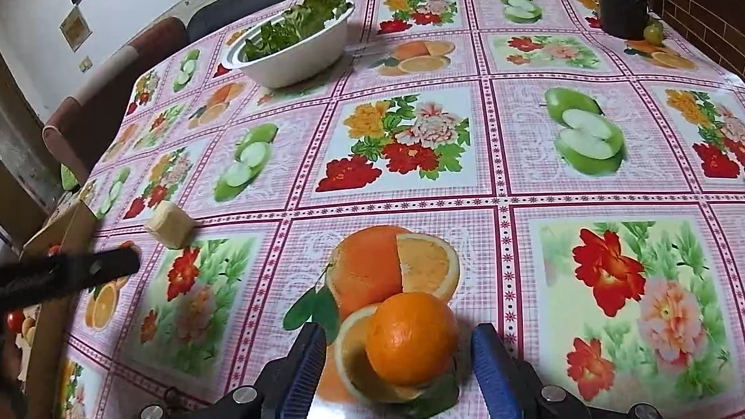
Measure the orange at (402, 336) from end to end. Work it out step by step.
Physical size ≈ 3.0 cm
Endpoints: (368, 329), (455, 349)
Size in the image = √((455 - 368)² + (349 - 329)²) = 89 px
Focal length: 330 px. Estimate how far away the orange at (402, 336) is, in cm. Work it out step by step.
Depth = focal length · physical size / size in the image = 330 · 3.0 / 89 = 11.1 cm
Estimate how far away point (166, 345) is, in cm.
15.9
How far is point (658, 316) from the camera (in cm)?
10.7
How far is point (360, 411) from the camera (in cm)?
12.0
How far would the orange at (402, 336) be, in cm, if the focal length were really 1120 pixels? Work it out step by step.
Depth = focal length · physical size / size in the image = 1120 · 3.0 / 89 = 37.8 cm
